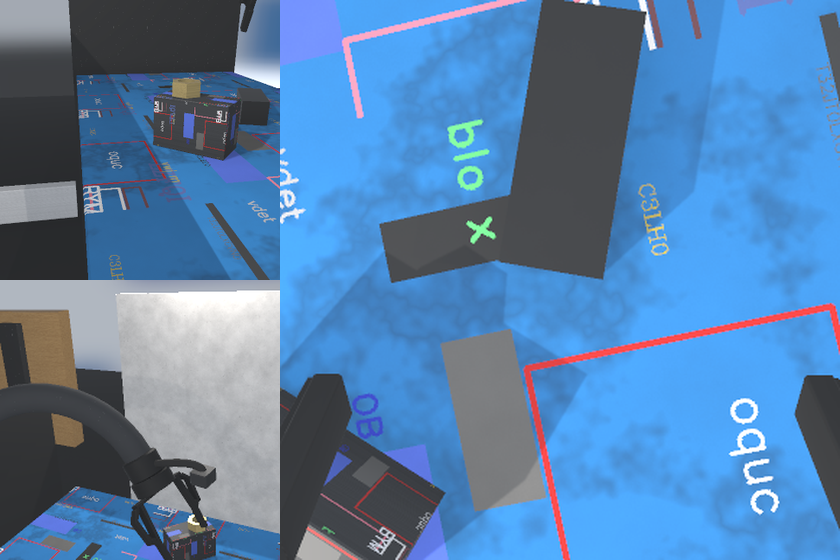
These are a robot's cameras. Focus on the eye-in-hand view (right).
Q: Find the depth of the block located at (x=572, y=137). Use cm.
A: Around 26.0 cm.
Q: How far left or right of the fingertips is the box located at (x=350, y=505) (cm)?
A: 9.3 cm to the left.
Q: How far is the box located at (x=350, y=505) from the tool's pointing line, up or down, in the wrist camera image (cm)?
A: 12.5 cm down.
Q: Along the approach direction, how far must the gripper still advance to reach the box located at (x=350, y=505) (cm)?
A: Around 5.2 cm.
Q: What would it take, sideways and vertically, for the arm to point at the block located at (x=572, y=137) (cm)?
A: 0.0 cm to the left / 0.4 cm up.
